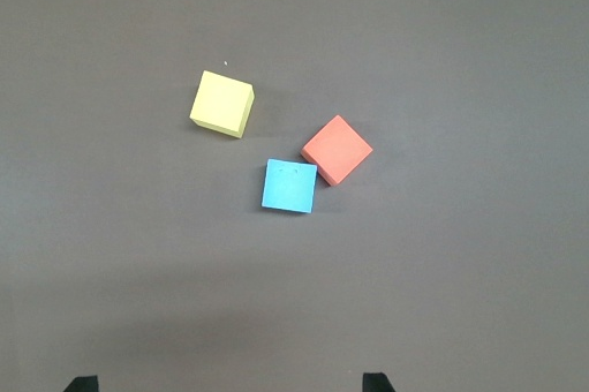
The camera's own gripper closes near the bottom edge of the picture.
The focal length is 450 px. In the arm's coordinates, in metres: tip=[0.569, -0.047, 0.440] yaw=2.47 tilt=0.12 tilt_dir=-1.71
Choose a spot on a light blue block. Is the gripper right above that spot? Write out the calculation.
Light blue block: at (289, 180)
Going straight down, the gripper lands at: (269, 258)
Gap right in the image ≈ 0.028 m
Gap up in the image ≈ 0.101 m
Image right, in the arm's axes = (cos(yaw), sin(yaw)) = (cos(2.47), sin(2.47)) = (-0.783, 0.622)
Image up, in the arm's axes = (-sin(yaw), cos(yaw)) = (-0.622, -0.783)
Move = gap right × image right + gap up × image up = 0.028 × (-0.783, 0.622) + 0.101 × (-0.622, -0.783) = (-0.085, -0.062) m
Goal = tip + move = (0.569, -0.047) + (-0.085, -0.062) = (0.484, -0.109) m
Length of the move = √((-0.085)² + (-0.062)²) = 0.105 m
Lined up (within 0.02 m)? 0.105 ≥ 0.02, so no
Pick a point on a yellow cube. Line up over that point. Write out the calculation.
Yellow cube: at (224, 102)
Going straight down, the gripper lands at: (269, 258)
Gap right in the image ≈ -0.051 m
Gap up in the image ≈ 0.199 m
Image right, in the arm's axes = (cos(yaw), sin(yaw)) = (cos(2.47), sin(2.47)) = (-0.783, 0.622)
Image up, in the arm's axes = (-sin(yaw), cos(yaw)) = (-0.622, -0.783)
Move = gap right × image right + gap up × image up = -0.051 × (-0.783, 0.622) + 0.199 × (-0.622, -0.783) = (-0.084, -0.188) m
Goal = tip + move = (0.569, -0.047) + (-0.084, -0.188) = (0.485, -0.235) m
Length of the move = √((-0.084)² + (-0.188)²) = 0.206 m
Lined up to begin with (within 0.02 m)? 0.206 ≥ 0.02, so no
